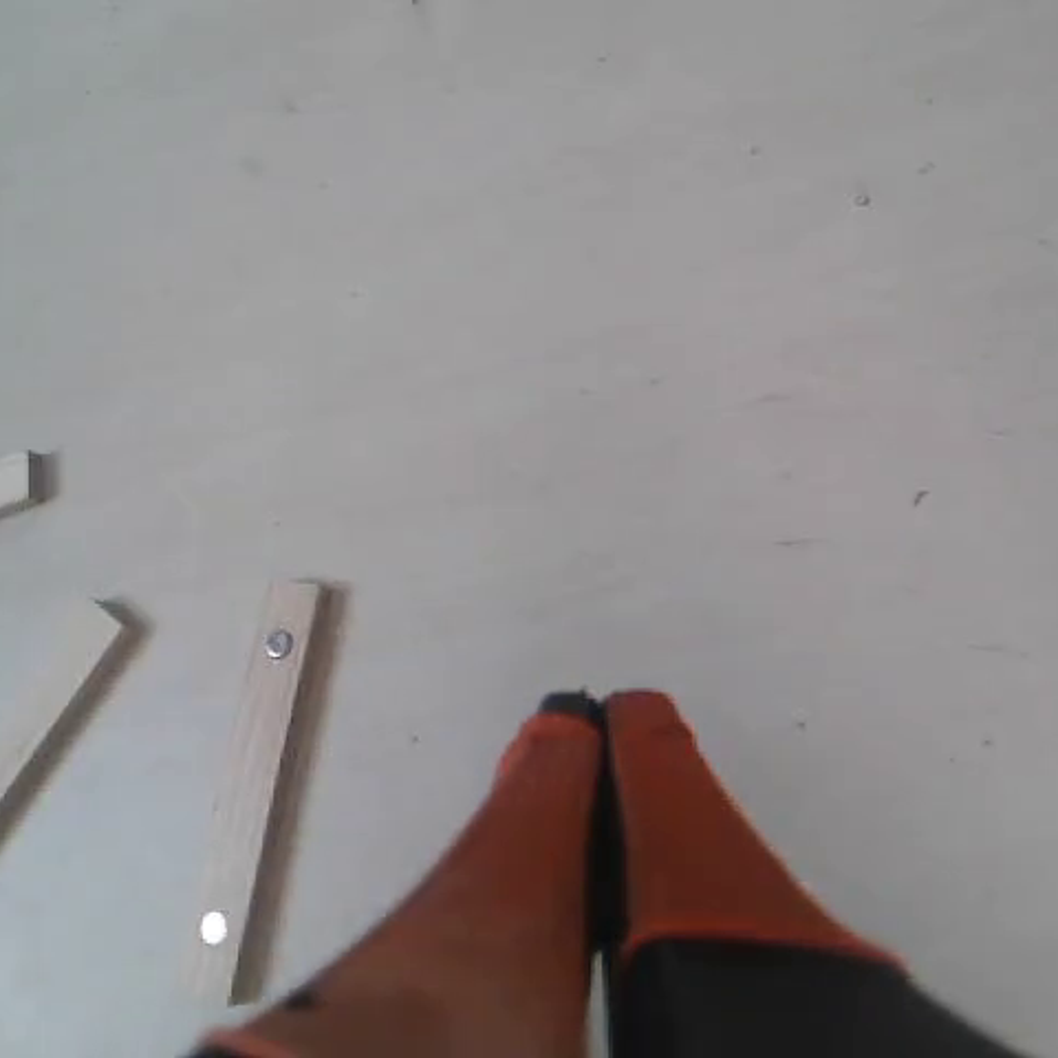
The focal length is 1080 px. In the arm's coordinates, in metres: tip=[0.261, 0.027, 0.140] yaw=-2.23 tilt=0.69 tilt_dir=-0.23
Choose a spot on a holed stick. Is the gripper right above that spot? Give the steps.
Holed stick: at (265, 772)
Spot straight below the gripper: (805, 775)
Offset right in the image ≈ -0.151 m
Offset up in the image ≈ -0.002 m
Image right, in the arm's axes = (cos(yaw), sin(yaw)) = (cos(-2.23), sin(-2.23)) = (-0.612, -0.790)
Image up, in the arm's axes = (-sin(yaw), cos(yaw)) = (0.790, -0.612)
Move = offset right × image right + offset up × image up = -0.151 × (-0.612, -0.790) + (-0.002) × (0.790, -0.612) = (0.091, 0.121) m
New position = tip + move = (0.261, 0.027) + (0.091, 0.121) = (0.352, 0.148) m
Distance to move = √(0.091² + 0.121²) = 0.151 m
Lined up (within 0.02 m)? 0.151 ≥ 0.02, so no
